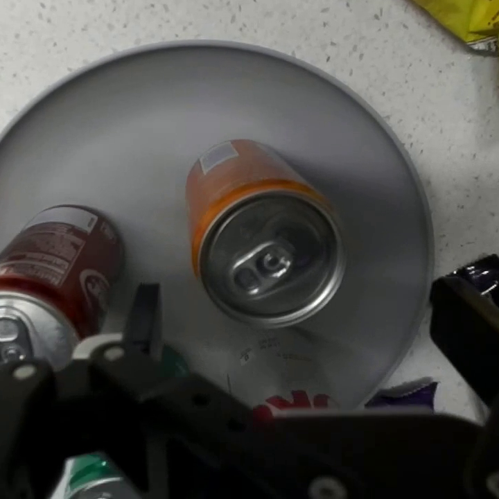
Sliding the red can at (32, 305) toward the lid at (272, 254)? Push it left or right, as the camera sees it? Right.
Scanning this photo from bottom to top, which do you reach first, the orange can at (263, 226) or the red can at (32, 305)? The red can.
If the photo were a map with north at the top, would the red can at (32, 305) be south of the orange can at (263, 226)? Yes.
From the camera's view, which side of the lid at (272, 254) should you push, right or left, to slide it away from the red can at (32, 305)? Left.
